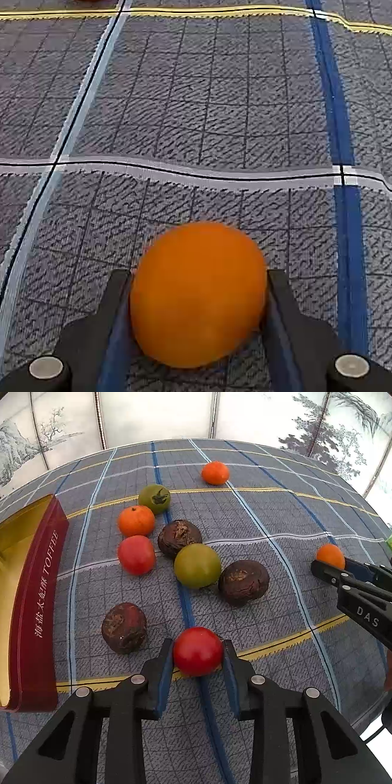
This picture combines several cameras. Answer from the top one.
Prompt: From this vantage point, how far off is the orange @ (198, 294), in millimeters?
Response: 99 millimeters

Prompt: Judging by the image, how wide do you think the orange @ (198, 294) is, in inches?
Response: 1.3 inches

